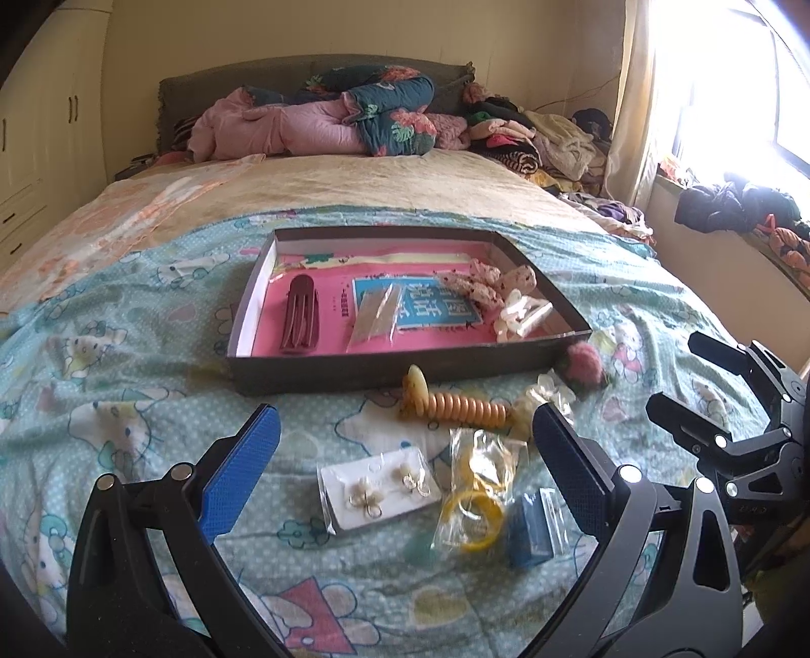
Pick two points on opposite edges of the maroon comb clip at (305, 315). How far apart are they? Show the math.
Physical size: about 3.1 cm
Opposite edges: (285, 312), (319, 317)
Size in the image = sqrt((319 - 285)^2 + (317 - 312)^2) = 34 px
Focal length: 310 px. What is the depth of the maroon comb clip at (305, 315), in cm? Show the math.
Depth = focal length * physical size / size in the image = 310 * 3.1 / 34 = 28.3 cm
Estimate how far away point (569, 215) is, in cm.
70.9
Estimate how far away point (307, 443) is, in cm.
17.6
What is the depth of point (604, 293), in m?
0.350
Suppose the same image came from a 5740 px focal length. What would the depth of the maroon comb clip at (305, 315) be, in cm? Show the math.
Depth = focal length * physical size / size in the image = 5740 * 3.1 / 34 = 523.4 cm
